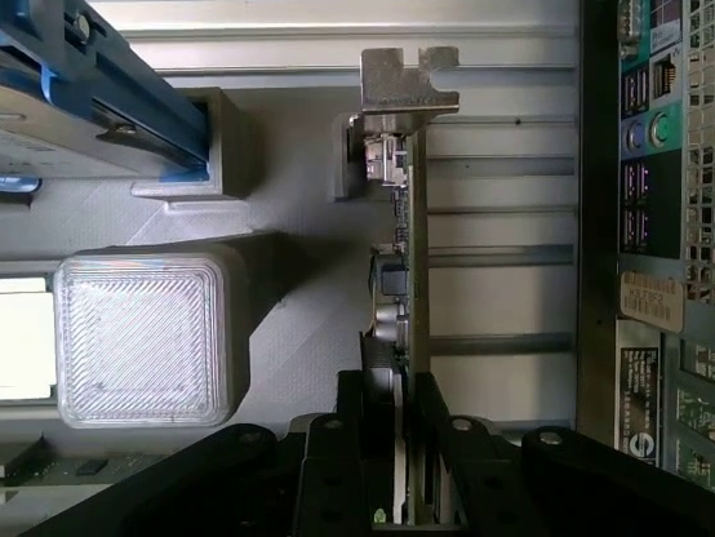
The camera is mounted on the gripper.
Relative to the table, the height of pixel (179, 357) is fourteen centimetres.
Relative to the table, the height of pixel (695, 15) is six centimetres.
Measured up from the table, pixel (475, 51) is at zero centimetres.
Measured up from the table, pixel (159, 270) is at fourteen centimetres.
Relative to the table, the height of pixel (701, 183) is seven centimetres.
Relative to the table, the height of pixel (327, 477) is fourteen centimetres.
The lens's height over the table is twenty-two centimetres.
